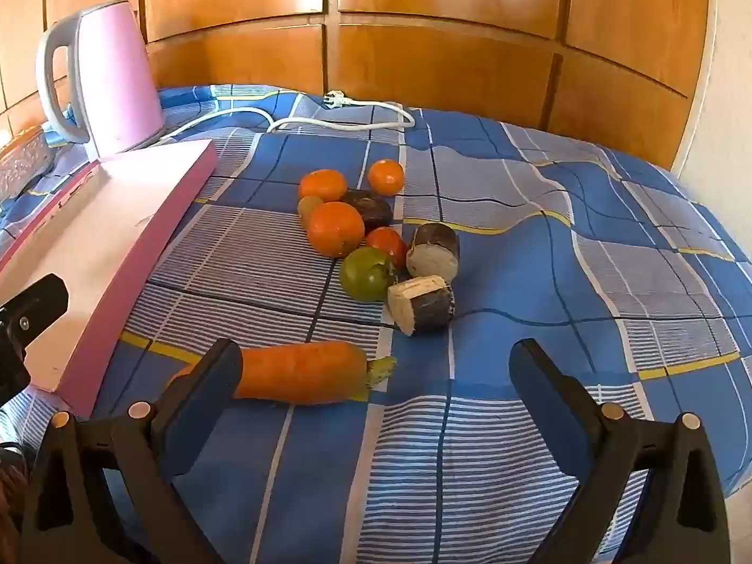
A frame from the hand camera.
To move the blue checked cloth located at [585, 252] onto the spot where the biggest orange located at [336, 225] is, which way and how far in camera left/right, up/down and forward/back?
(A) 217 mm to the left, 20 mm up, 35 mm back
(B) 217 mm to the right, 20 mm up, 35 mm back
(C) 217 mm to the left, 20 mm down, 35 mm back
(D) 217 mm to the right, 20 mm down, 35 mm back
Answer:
(A)
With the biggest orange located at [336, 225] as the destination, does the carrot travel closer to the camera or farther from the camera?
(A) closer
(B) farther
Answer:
(B)
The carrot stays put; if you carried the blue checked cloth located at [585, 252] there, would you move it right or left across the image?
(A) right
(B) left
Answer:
(B)
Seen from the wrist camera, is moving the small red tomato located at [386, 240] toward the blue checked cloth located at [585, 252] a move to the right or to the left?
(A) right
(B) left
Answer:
(A)
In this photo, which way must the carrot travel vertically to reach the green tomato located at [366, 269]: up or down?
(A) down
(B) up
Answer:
(B)
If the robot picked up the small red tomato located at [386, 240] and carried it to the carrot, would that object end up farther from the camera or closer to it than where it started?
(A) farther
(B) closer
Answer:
(B)
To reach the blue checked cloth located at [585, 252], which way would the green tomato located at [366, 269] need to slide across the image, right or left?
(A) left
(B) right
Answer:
(B)
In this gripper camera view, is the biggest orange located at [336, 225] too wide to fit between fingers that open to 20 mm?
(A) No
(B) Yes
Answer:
(B)
